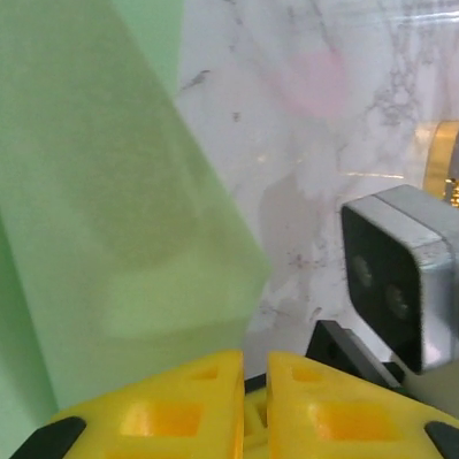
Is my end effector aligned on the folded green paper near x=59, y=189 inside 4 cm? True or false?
False.

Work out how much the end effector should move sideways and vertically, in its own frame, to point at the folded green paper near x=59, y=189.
Left: 0.045 m; up: 0.031 m.

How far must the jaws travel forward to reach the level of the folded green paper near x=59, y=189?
0.024 m.

